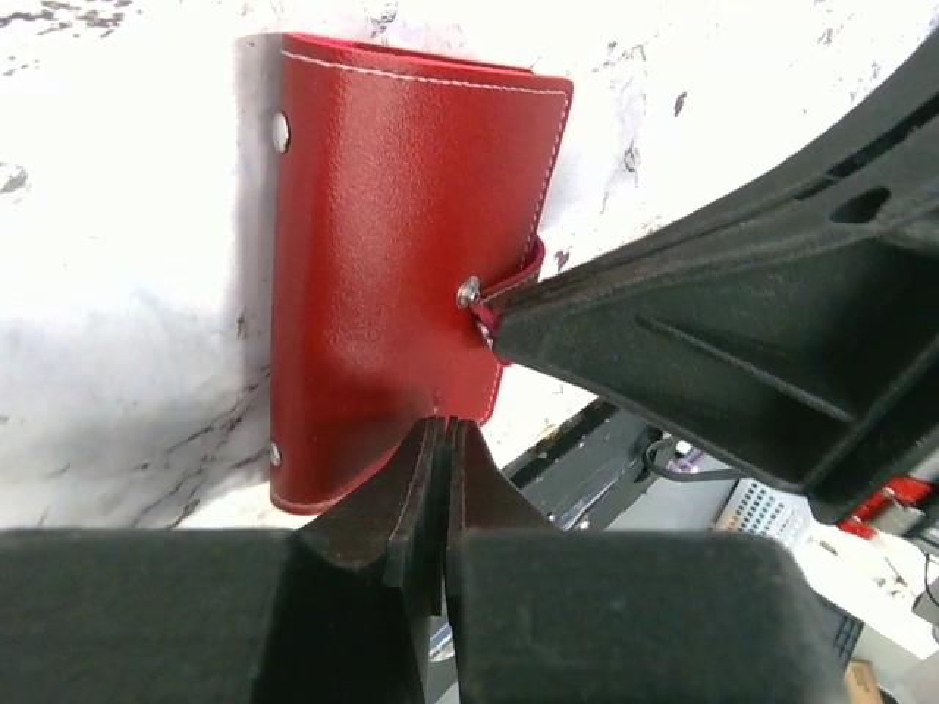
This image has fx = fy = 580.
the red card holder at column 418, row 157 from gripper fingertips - 2.7 inches
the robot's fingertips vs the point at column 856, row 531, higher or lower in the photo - higher
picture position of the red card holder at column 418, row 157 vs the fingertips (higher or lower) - higher
